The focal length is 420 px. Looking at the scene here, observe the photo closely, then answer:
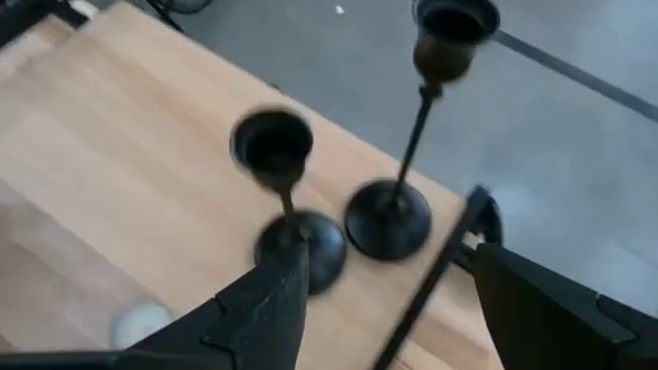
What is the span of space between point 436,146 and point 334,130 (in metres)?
1.218

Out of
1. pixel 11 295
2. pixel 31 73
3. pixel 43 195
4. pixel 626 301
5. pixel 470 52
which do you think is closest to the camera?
pixel 470 52

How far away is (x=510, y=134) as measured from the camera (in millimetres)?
1536

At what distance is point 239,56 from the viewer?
169.6cm

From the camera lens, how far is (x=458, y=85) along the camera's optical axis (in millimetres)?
1632

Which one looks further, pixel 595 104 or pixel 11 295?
pixel 595 104

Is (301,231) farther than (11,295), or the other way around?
(11,295)

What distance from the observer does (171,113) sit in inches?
14.87

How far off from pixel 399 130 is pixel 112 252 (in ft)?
4.314

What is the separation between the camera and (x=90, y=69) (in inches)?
15.71

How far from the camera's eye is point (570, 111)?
1.579 m

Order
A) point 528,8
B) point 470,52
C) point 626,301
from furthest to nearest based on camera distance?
1. point 528,8
2. point 626,301
3. point 470,52

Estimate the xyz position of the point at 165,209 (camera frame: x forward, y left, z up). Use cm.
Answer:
(34.0, 12.8, -1.9)

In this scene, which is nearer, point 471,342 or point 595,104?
point 471,342

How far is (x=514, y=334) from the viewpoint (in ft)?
0.273

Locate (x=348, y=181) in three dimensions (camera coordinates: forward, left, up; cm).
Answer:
(34.8, -1.7, 0.3)

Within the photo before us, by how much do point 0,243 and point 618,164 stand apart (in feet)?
5.743

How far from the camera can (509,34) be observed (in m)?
1.743

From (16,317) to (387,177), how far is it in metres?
0.406

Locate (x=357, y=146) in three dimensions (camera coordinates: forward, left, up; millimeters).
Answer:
(363, -25, 34)

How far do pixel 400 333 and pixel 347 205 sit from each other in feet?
0.340

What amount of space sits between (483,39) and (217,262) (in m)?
0.246

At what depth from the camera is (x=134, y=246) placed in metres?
0.327
